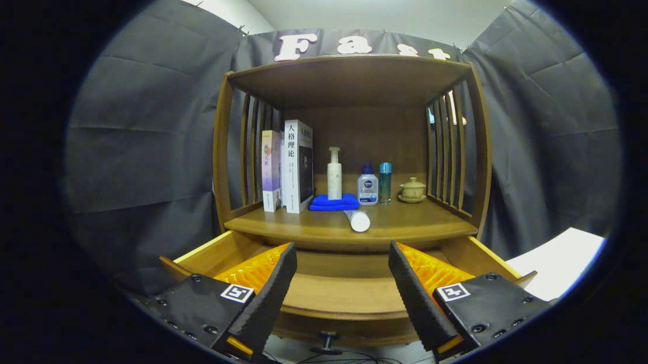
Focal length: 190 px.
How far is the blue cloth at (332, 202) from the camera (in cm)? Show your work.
Actual size ≈ 12.7 cm
Endpoints: (310, 203), (357, 201)
Size in the image = √((357 − 310)² + (203 − 201)²) = 47 px
Depth = focal length × actual size / size in the image = 190 × 12.7 / 47 = 51.3 cm
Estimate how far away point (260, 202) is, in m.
0.504
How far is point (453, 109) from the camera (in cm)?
43.0
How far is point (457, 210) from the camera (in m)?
0.387
